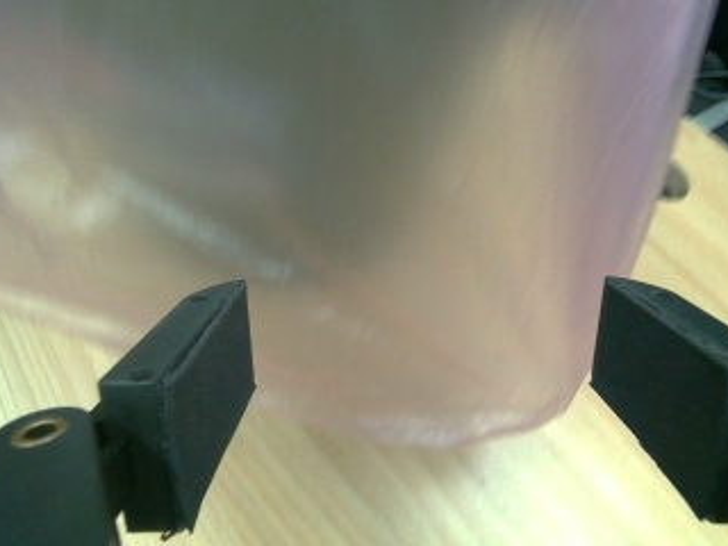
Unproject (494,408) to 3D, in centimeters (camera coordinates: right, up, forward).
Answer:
(6.1, -6.3, 22.7)

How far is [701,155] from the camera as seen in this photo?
1.182 ft

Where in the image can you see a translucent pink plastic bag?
(335,194)

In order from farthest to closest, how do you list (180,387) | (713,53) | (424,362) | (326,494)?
(713,53), (424,362), (326,494), (180,387)

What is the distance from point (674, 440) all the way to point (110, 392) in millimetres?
82

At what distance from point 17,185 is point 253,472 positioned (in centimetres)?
18.1

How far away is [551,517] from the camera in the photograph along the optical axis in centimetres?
20.5

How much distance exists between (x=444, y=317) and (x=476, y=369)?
0.096 feet

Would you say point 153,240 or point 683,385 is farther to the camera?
point 153,240

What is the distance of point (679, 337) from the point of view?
0.242ft

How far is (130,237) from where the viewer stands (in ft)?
0.79

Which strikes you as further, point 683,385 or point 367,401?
point 367,401

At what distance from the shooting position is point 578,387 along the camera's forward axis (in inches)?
9.44

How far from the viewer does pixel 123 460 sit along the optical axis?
2.55 inches

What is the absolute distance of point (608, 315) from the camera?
93 mm

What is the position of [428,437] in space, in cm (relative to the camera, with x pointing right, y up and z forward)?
(2.8, -7.2, 21.4)

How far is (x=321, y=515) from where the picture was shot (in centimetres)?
19.2

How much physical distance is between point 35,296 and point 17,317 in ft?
0.04
